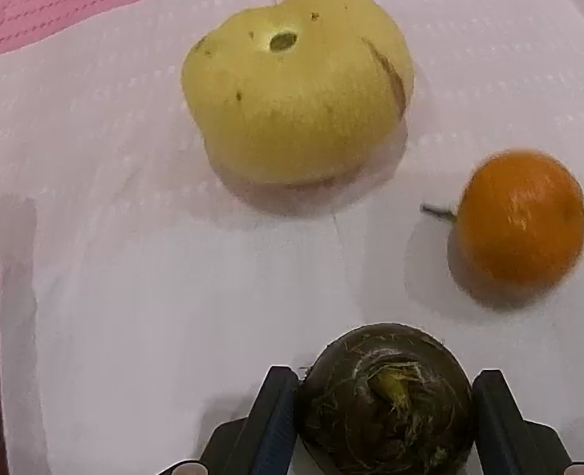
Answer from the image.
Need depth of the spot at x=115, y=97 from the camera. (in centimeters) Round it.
19cm

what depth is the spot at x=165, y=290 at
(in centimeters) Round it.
15cm

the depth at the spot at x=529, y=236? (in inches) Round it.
4in

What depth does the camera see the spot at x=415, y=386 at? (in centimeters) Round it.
10cm

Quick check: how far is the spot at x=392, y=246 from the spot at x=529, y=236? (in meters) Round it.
0.05m

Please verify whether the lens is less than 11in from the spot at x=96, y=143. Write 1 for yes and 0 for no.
1

